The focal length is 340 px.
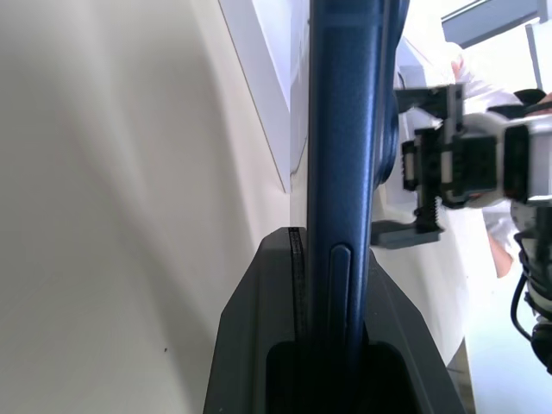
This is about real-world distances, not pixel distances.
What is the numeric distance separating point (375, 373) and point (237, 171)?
120 millimetres

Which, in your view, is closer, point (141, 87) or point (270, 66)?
point (141, 87)

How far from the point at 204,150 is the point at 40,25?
7.0 centimetres

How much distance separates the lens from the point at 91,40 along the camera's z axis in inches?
4.74

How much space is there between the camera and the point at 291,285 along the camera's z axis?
69 mm

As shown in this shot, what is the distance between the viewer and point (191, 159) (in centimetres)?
14.5

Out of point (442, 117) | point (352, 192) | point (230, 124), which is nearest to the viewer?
point (352, 192)

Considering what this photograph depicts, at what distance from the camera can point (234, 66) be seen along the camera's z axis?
176 mm

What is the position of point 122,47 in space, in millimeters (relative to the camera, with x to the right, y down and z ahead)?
(-59, -62, 129)

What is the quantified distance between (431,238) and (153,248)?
0.18 m

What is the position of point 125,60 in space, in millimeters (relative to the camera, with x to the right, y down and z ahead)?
(-58, -57, 129)

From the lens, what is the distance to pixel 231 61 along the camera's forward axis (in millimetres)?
175

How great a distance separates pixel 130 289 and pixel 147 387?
34mm

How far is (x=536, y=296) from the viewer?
0.32 m

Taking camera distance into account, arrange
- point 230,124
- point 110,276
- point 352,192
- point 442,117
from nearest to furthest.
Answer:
point 352,192
point 110,276
point 230,124
point 442,117

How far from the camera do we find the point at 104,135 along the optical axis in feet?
0.39

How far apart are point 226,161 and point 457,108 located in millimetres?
155

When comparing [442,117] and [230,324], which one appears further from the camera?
[442,117]

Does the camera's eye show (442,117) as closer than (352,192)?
No

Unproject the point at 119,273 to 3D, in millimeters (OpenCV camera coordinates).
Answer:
(-53, 22, 114)

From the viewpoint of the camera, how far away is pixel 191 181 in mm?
143

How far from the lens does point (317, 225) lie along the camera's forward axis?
0.187 feet
